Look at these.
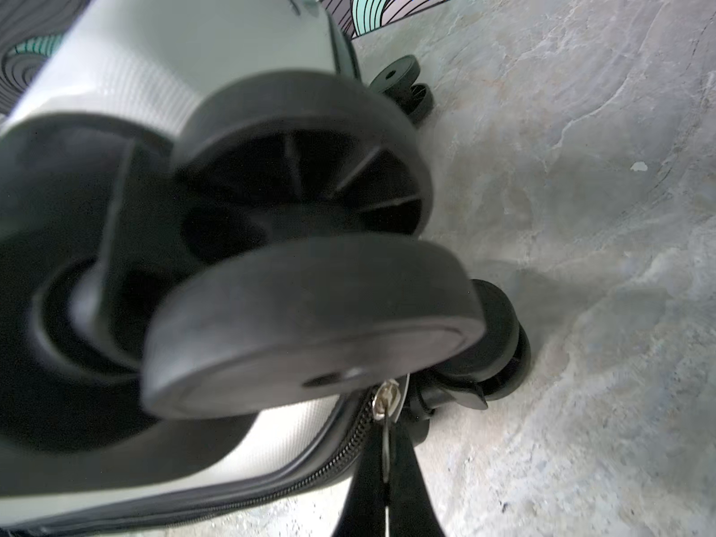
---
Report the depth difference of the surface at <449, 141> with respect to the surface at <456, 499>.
10.7 cm, approximately.
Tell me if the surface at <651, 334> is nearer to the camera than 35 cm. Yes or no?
Yes.
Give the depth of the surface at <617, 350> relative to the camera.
15.5 cm, roughly.
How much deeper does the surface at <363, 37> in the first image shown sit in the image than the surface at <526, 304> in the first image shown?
Approximately 27.4 cm.
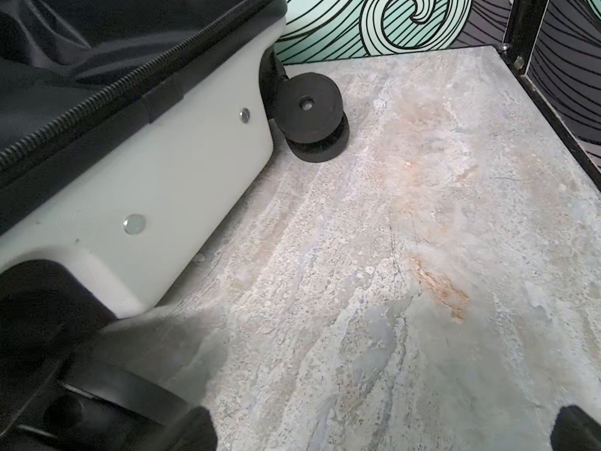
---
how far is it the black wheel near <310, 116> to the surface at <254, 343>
They're about 16.5 cm apart.
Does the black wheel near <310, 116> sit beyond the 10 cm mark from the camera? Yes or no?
Yes.
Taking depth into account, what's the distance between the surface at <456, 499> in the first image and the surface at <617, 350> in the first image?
approx 12.0 cm
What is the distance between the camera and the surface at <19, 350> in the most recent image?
I'd say 19.1 cm.
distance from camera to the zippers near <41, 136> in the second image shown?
Approximately 15.7 cm.
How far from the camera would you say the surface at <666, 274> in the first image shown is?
Somewhere near 15.5 cm.
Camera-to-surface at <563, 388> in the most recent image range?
16.4 cm from the camera.
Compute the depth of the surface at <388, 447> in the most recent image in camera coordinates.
Maybe 16.8 cm.
